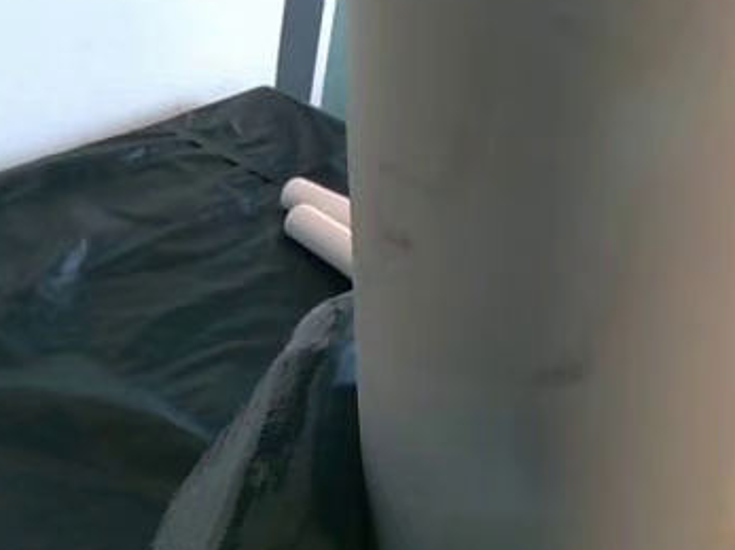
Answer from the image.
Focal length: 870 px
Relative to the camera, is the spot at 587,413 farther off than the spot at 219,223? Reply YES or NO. NO.
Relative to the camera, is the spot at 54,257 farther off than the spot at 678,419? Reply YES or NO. YES.
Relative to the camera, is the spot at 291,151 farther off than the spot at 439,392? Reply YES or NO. YES.
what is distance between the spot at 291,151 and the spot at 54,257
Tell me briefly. A string stretched from the spot at 291,151 to the spot at 54,257 would measure 26.1 centimetres.
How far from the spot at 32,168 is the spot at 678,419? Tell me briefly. Taking depth into account, the spot at 678,419 and the spot at 32,168 are 70.6 centimetres apart.
